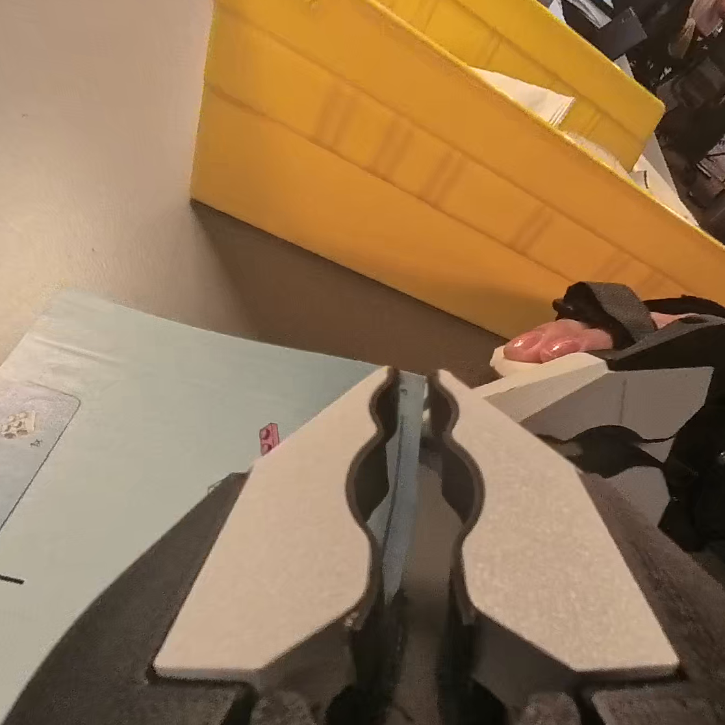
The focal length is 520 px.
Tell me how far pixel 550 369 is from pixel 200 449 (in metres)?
0.111

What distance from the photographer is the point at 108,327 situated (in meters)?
0.183

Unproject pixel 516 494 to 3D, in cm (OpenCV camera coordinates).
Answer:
(2.7, 2.3, 8.7)

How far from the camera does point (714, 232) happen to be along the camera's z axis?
3.592m

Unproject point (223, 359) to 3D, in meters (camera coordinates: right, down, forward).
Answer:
(-0.048, 0.001, 0.195)

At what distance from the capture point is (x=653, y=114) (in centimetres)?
37.3

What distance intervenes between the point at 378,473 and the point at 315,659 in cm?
4.3

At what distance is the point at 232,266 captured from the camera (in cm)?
22.7

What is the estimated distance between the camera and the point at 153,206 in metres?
0.228

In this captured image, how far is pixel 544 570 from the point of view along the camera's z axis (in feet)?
0.233

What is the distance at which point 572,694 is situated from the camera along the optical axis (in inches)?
2.20

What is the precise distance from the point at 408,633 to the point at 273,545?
0.331 ft

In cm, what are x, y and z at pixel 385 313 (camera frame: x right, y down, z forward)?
(1.3, -2.1, 25.3)

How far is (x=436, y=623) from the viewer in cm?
16.3

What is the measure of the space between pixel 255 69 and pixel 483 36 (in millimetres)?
223

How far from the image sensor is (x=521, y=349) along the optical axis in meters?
0.187

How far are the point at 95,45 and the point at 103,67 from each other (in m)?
0.015
